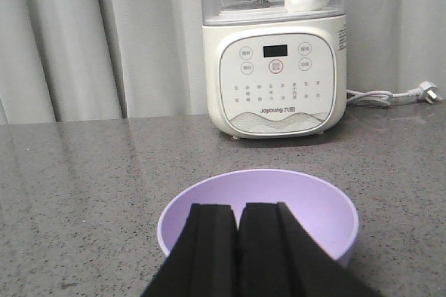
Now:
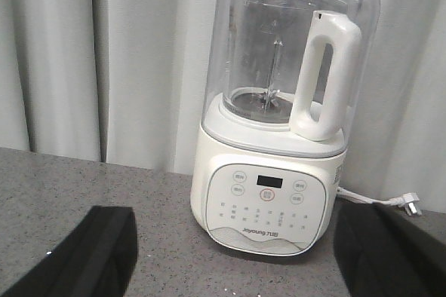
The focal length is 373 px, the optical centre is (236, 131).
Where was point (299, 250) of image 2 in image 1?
[320, 122]
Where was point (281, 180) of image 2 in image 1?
[285, 47]
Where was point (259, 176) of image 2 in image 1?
[264, 47]
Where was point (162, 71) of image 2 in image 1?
[163, 14]
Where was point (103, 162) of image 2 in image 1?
[124, 118]
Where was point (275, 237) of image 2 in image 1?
[293, 112]
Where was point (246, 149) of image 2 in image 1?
[246, 24]
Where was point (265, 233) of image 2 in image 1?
[282, 110]
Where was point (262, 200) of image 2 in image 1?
[272, 73]
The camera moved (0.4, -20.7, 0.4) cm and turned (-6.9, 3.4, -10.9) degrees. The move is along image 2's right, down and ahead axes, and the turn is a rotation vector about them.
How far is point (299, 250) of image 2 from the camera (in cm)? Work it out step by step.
Same point in image 1: (320, 122)
Lens distortion: small
With the camera's turn undone = (320, 122) rotated by (6.9, -3.4, 10.9) degrees = (302, 91)
Parallax in y = 91 − 250 = -159 px
Pixels from centre = 91 − 131 = -40 px
Depth = (focal length × move down − pixels from centre × move ahead) ÷ parallax = (373 × (-20.7) − (-40) × 0.4) ÷ (-159) = (-7721.1 − (-16)) ÷ (-159) = -7705.1 ÷ (-159) = 48.5 cm
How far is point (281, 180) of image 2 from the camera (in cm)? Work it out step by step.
Same point in image 1: (285, 47)
Lens distortion: small
With the camera's turn undone = (285, 47) rotated by (6.9, -3.4, 10.9) degrees = (284, 8)
Parallax in y = 8 − 180 = -172 px
Pixels from centre = 8 − 131 = -123 px
Depth = (focal length × move down − pixels from centre × move ahead) ÷ parallax = (373 × (-20.7) − (-123) × 0.4) ÷ (-172) = (-7721.1 − (-49.2)) ÷ (-172) = -7671.9 ÷ (-172) = 44.6 cm
